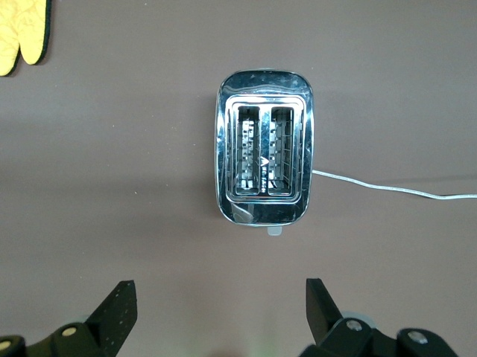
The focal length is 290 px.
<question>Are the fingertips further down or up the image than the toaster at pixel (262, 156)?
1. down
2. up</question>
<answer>1. down</answer>
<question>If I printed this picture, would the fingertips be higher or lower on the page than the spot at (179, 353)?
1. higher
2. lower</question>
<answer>1. higher</answer>
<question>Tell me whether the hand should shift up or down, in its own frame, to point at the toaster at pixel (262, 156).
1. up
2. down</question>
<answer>1. up</answer>
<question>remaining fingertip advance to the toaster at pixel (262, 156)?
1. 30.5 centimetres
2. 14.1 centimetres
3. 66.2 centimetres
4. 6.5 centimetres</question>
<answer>1. 30.5 centimetres</answer>
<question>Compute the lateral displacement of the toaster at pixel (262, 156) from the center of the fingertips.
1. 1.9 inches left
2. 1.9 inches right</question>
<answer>2. 1.9 inches right</answer>
